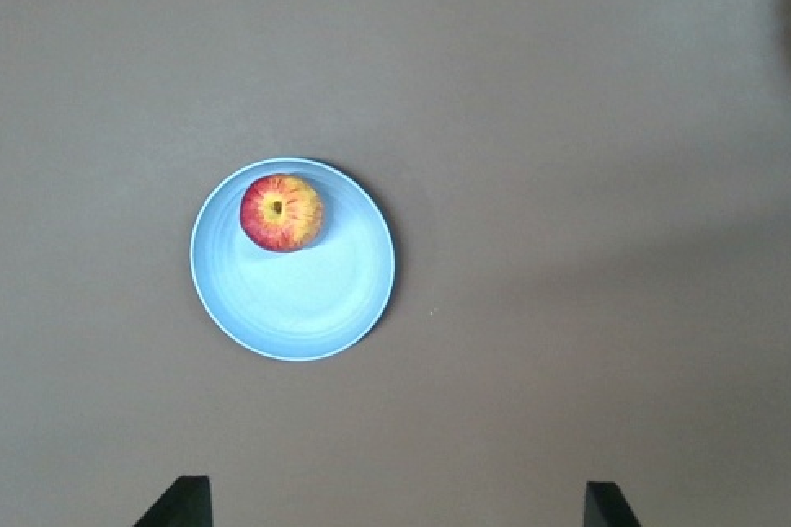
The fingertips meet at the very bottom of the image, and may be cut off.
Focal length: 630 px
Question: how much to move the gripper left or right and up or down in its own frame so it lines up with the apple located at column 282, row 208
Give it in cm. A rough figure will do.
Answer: 13 centimetres left, 9 centimetres up

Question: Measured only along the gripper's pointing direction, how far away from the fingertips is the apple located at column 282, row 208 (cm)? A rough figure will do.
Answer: Approximately 41 centimetres

